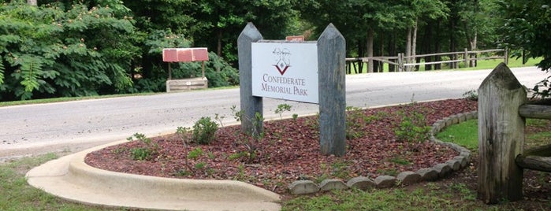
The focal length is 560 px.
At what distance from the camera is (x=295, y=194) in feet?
16.4

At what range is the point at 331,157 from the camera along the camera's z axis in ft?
20.3

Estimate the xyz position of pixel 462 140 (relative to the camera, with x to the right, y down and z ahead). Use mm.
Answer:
(2528, 475, 7512)

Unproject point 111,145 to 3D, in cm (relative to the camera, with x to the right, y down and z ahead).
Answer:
(-215, 52, 727)

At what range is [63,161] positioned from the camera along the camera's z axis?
6887 millimetres

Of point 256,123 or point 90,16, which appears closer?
point 256,123

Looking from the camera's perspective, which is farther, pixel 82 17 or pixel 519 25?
pixel 82 17

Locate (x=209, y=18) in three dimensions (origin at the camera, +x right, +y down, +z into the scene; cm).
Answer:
(-298, -392, 2498)

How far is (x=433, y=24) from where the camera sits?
4047cm

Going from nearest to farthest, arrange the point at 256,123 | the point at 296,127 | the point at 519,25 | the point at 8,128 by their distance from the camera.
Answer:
1. the point at 519,25
2. the point at 256,123
3. the point at 296,127
4. the point at 8,128

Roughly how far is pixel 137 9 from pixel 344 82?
17.2m

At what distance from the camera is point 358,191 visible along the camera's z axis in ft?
16.5

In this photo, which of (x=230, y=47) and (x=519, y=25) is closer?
(x=519, y=25)

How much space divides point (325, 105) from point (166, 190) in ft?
6.72

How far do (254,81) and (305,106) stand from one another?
497 cm

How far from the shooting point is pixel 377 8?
2891cm

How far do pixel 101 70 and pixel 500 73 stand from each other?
15.8m

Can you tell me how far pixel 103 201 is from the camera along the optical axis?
5.00m

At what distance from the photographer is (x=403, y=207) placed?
15.0 ft

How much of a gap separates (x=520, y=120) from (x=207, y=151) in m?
3.53

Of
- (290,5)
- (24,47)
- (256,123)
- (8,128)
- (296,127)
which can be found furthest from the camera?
(290,5)

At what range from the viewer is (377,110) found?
9836mm

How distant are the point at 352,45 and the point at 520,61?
11847 millimetres
